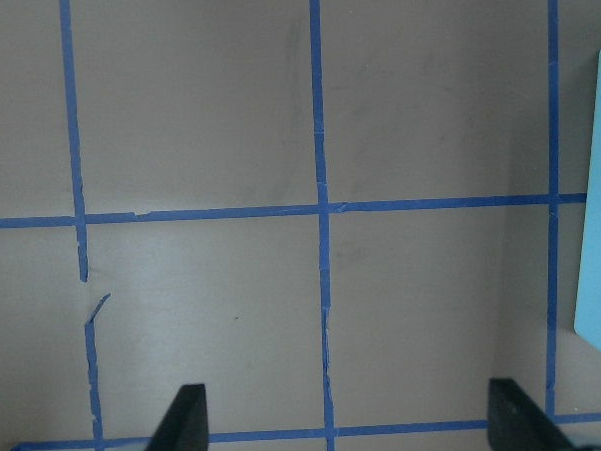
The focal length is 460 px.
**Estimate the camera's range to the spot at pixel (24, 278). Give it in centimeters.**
48.0

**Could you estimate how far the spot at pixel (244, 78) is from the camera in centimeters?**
45.7

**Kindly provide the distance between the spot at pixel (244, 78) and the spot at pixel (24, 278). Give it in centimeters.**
30.4

